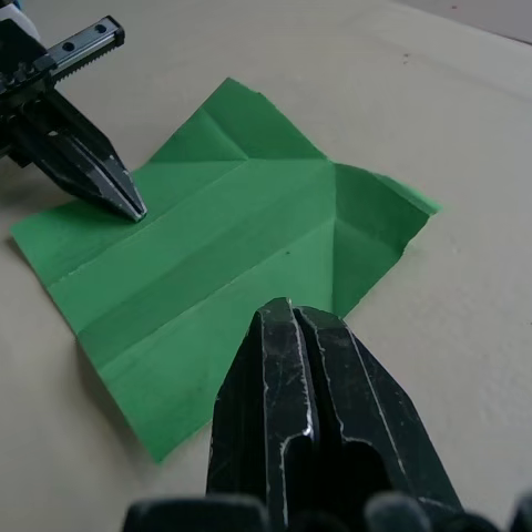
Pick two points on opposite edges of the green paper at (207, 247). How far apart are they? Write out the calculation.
Actual span ≈ 14.8 cm
Edges: (83, 346), (324, 156)
Apparent span = √((324 - 83)² + (346 - 156)²) = 307 px
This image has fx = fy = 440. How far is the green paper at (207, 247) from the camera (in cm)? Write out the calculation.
Distance from the camera = focal length · actual span / apparent span = 440 · 14.8 / 307 = 21.2 cm
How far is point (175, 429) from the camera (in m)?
0.155
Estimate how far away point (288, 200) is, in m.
0.216
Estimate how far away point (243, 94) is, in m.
0.253
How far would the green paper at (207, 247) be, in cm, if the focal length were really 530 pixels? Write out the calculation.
Distance from the camera = focal length · actual span / apparent span = 530 · 14.8 / 307 = 25.6 cm
